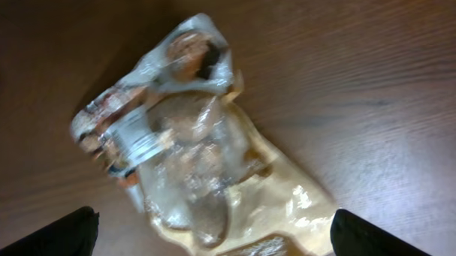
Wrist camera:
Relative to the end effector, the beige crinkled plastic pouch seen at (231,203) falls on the right.
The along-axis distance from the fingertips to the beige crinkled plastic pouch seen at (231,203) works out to 78 mm.
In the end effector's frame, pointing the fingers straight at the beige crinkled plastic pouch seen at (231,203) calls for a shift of 14 mm right and 59 mm down.
